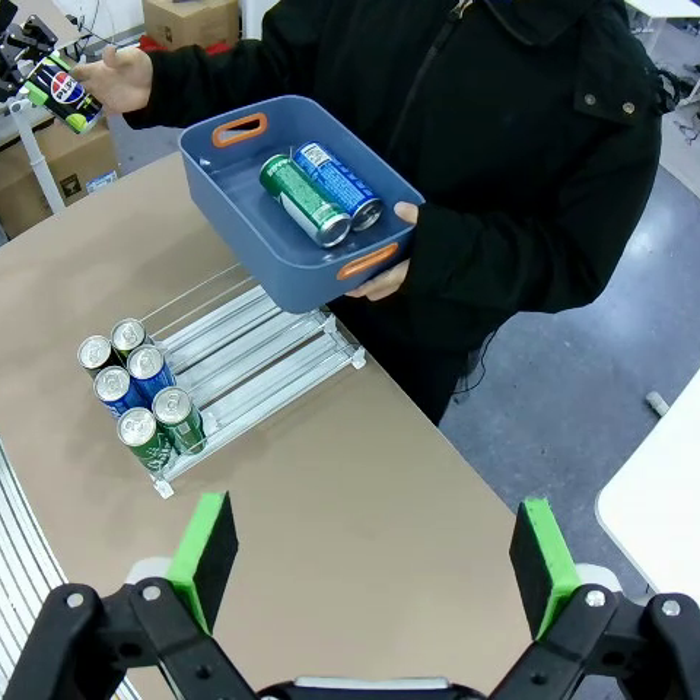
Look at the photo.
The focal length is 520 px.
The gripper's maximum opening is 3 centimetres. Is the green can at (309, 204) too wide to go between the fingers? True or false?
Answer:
true
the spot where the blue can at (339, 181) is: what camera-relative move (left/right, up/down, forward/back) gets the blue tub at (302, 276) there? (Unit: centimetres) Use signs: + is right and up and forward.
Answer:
+3.3, +13.3, +8.1
